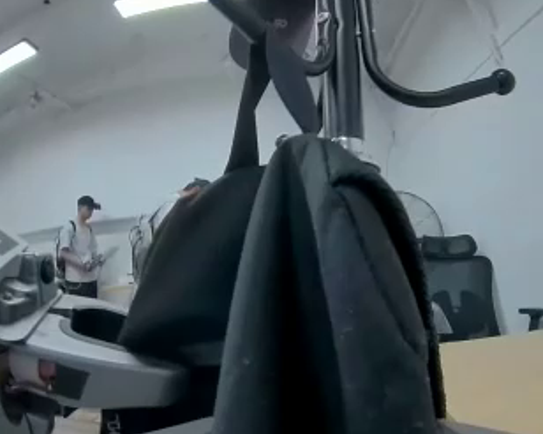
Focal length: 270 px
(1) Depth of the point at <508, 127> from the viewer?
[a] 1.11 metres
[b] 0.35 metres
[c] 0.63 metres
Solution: a
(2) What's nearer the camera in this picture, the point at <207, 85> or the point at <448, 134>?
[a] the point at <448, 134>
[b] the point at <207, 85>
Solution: a
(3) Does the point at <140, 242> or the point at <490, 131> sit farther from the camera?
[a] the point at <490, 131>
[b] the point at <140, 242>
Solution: b
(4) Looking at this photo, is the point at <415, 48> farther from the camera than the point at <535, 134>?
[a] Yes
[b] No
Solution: a
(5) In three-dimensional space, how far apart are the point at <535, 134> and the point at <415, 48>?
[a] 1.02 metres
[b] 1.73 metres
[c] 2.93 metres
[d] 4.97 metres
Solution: b
